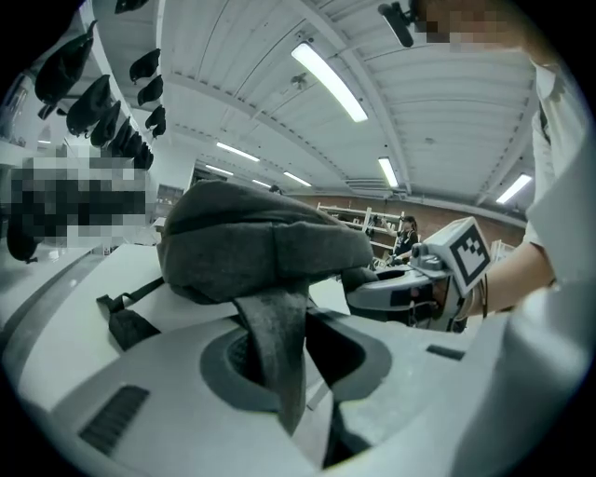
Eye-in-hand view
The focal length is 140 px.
**Question:** How far back from the lens is the point at (420, 195)? Round it. Answer in a sentence.
**Answer:** Along the camera's viewing axis, the point at (420, 195) is 3.2 metres out.

**Question:** How long would a straight line from the point at (350, 173) to the point at (420, 195) be? Round it. Answer in a sentence.
**Answer:** The actual distance between the point at (350, 173) and the point at (420, 195) is close to 2.2 metres.

**Question:** The point at (361, 136) or the point at (386, 204), which one's closer? Answer in a sentence.
**Answer:** Between the point at (386, 204) and the point at (361, 136), the one more in the foreground is the point at (361, 136).

**Question:** Can you tell how far the point at (278, 130) is from the camera? Round it. Answer in a sentence.
**Answer:** Measured from the camera, the point at (278, 130) is 2.4 metres away.

**Question:** How far is it from the point at (361, 136) over to the point at (293, 177)? Round it. Answer in a sentence.
**Answer:** The real-world distance between the point at (361, 136) and the point at (293, 177) is approximately 2.6 metres.

**Question:** From the camera, how far is the point at (293, 177)? Round it. Answer in a sentence.
**Answer:** From the viewpoint of this photo, the point at (293, 177) is 4.5 metres away.

**Question:** Is the point at (350, 173) nearer the camera than the point at (254, 137), or is it the reverse? Answer in a sentence.
**Answer:** Of the point at (350, 173) and the point at (254, 137), the lower depth value goes to the point at (254, 137).

**Question:** how far between the point at (254, 137) and the point at (386, 204)
Round it. Answer in a sentence.
**Answer:** The point at (254, 137) and the point at (386, 204) sit about 4.2 metres from each other.

